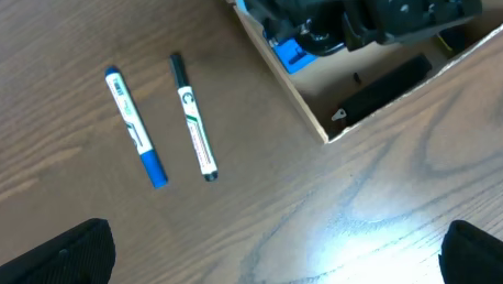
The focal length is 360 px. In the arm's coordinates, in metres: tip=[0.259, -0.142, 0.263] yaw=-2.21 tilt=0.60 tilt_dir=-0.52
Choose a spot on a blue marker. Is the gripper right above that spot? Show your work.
Blue marker: pixel (113, 78)
Going straight down, the gripper lands at: (294, 184)
Offset right in the image ≈ -0.193 m
Offset up in the image ≈ 0.108 m
Image right, in the arm's axes = (cos(yaw), sin(yaw)) = (cos(-2.21), sin(-2.21)) = (-0.597, -0.803)
Image up, in the arm's axes = (-sin(yaw), cos(yaw)) = (0.803, -0.597)
Move = offset right × image right + offset up × image up = -0.193 × (-0.597, -0.803) + 0.108 × (0.803, -0.597) = (0.202, 0.091) m
Target = tip + move = (0.259, -0.142) + (0.202, 0.091) = (0.461, -0.051) m
Length of the move = √(0.202² + 0.091²) = 0.222 m
Lined up (within 0.02 m)? 0.222 ≥ 0.02, so no
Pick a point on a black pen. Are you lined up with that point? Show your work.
Black pen: pixel (194, 121)
Going straight down, the gripper lands at: (294, 184)
Offset right in the image ≈ -0.102 m
Offset up in the image ≈ 0.063 m
Image right, in the arm's axes = (cos(yaw), sin(yaw)) = (cos(-2.21), sin(-2.21)) = (-0.597, -0.803)
Image up, in the arm's axes = (-sin(yaw), cos(yaw)) = (0.803, -0.597)
Move = offset right × image right + offset up × image up = -0.102 × (-0.597, -0.803) + 0.063 × (0.803, -0.597) = (0.111, 0.044) m
Target = tip + move = (0.259, -0.142) + (0.111, 0.044) = (0.370, -0.098) m
Length of the move = √(0.111² + 0.044²) = 0.119 m
Lined up (within 0.02 m)? 0.119 ≥ 0.02, so no
